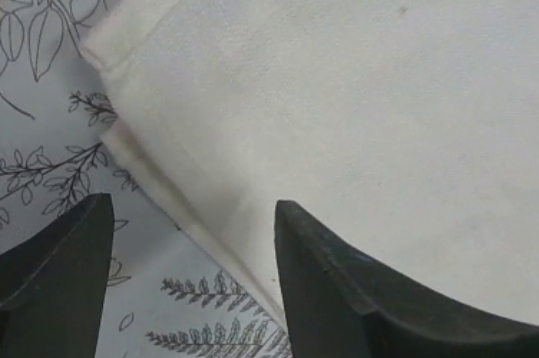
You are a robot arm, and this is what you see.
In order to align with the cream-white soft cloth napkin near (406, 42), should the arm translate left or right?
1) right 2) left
1)
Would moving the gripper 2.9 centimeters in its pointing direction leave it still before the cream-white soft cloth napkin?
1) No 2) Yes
2)
